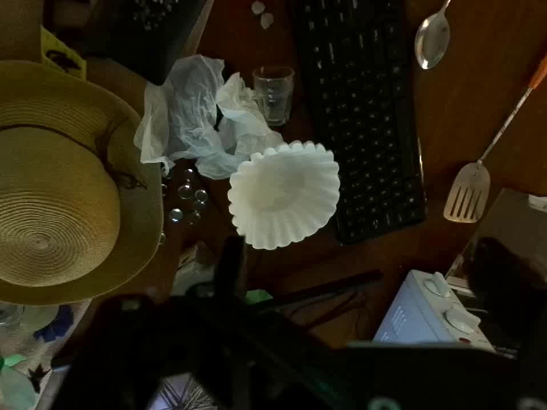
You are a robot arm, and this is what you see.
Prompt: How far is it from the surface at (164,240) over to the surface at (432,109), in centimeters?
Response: 42.7 cm

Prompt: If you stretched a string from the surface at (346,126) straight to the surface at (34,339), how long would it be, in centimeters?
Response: 56.5 cm

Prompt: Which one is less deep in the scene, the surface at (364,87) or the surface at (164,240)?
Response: the surface at (364,87)

